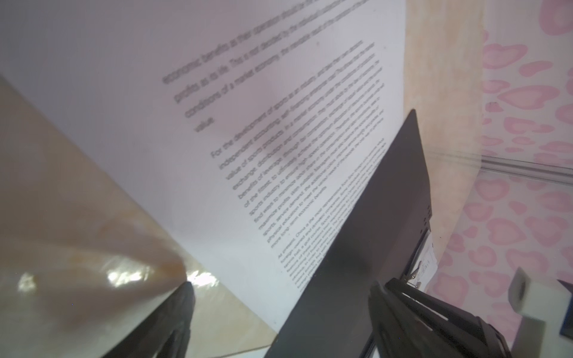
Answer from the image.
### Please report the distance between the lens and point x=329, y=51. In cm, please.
about 11.9 centimetres

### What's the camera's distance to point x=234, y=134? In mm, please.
about 95 millimetres

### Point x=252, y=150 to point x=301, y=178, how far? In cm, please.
about 4.3 centimetres

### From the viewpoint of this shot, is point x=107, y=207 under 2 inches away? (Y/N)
N

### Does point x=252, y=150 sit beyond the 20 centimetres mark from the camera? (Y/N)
N

